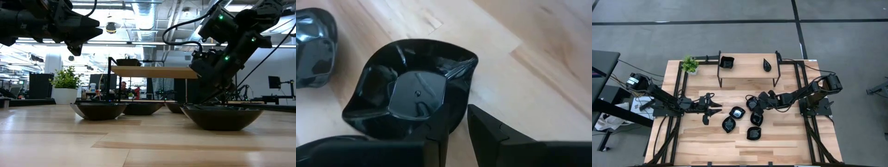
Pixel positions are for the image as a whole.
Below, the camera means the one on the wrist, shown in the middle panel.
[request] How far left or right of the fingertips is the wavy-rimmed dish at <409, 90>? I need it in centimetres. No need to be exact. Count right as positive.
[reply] -4
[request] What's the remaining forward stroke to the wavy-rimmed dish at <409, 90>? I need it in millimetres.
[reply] 14
